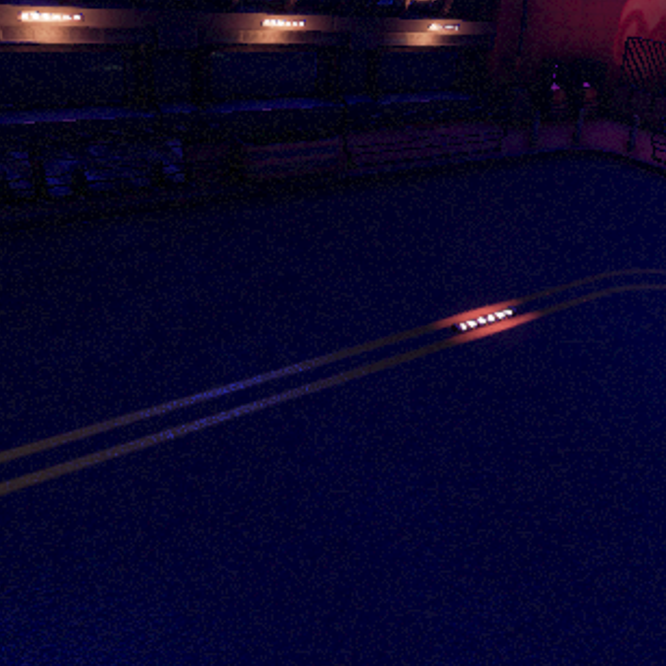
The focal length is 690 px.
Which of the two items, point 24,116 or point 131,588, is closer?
point 131,588

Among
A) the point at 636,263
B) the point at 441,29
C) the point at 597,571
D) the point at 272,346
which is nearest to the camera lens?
the point at 597,571

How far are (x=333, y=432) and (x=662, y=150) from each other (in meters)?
14.6

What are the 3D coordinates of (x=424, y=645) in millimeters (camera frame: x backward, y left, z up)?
(-6057, -806, -2472)

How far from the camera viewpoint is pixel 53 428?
8484 mm

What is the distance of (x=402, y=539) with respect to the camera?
6.99m

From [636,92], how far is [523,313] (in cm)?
1595

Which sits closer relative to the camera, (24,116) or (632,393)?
(632,393)

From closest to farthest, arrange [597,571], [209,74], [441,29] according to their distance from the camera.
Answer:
1. [597,571]
2. [209,74]
3. [441,29]

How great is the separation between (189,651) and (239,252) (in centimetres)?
743

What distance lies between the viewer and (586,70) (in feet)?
70.1

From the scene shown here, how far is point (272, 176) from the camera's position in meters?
15.1

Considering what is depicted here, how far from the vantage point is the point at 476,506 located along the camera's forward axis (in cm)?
731

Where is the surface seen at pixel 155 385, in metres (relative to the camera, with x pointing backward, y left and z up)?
(-9.15, 2.03, -0.53)

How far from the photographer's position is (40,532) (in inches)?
285

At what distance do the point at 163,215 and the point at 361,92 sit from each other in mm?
8458

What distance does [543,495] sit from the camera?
291 inches

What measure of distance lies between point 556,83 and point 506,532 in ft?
62.5

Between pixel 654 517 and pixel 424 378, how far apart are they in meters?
3.29

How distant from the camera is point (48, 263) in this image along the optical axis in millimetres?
11956

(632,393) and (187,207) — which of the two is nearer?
(632,393)

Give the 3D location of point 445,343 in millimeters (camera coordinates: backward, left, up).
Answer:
(-9965, -1663, -119)

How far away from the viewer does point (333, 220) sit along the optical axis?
1390cm
